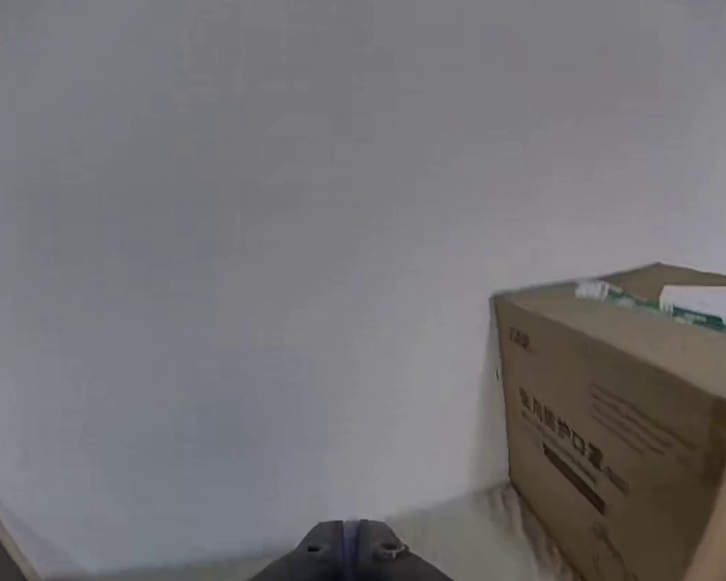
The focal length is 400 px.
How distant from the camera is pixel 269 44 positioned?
2.304 ft

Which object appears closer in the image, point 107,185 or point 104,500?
point 107,185

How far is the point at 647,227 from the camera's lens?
2.828ft

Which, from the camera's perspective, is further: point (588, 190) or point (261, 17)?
point (588, 190)

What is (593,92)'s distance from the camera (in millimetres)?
792

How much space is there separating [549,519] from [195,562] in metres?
0.902

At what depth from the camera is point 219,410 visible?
791 mm

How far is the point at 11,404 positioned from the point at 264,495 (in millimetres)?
708

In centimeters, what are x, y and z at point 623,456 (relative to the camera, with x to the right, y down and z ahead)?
(38.7, 22.6, 46.3)

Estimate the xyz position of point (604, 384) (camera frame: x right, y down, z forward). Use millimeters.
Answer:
(360, 126, 507)

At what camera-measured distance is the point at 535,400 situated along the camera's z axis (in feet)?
2.418

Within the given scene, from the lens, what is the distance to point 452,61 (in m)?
0.751

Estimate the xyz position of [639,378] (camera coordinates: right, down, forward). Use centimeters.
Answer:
(36.1, 9.9, 42.6)

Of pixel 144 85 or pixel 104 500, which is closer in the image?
pixel 144 85

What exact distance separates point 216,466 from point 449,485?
1.890 ft

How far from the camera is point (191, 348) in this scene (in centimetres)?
76.7

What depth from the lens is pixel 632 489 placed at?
0.439 m

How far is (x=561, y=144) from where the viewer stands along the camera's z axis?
0.807 m

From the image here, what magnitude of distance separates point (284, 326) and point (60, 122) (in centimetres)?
68.7

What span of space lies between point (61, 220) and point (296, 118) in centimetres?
54.0

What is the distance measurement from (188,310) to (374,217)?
1.376ft
